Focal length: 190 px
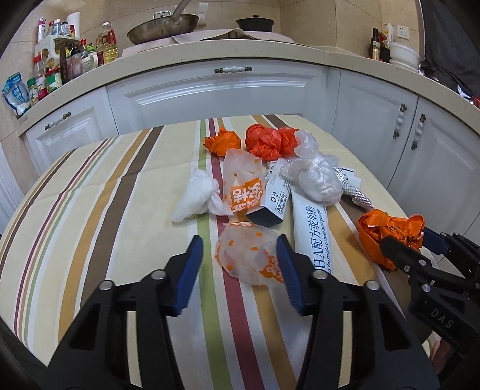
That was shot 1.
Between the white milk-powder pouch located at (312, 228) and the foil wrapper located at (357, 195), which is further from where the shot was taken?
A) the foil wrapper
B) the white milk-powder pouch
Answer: A
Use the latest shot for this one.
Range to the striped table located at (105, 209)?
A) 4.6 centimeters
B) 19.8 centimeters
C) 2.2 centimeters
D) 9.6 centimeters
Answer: B
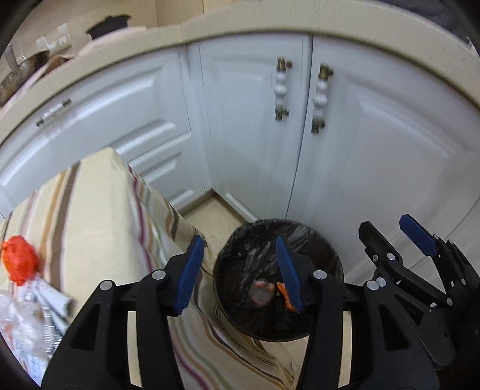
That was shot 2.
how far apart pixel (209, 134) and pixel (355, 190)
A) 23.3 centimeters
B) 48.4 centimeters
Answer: B
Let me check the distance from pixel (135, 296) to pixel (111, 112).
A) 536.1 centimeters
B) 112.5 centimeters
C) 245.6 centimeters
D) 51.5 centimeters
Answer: D
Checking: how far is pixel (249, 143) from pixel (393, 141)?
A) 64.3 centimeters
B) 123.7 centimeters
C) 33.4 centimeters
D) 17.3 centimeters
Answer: C
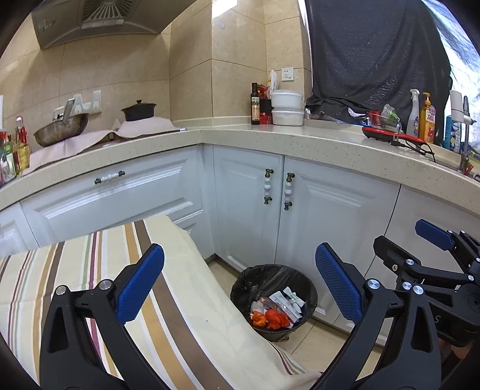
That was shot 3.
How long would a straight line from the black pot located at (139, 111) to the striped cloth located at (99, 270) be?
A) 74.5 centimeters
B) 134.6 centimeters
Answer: A
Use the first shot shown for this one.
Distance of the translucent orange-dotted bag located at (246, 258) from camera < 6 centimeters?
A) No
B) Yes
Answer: A
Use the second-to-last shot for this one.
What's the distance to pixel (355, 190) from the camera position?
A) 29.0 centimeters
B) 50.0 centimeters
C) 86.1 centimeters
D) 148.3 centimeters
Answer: A
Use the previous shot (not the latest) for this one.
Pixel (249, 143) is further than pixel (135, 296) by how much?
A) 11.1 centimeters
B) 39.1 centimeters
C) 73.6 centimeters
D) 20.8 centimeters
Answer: B
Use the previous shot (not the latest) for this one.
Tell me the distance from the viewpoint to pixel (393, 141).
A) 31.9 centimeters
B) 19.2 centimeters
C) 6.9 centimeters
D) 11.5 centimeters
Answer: B
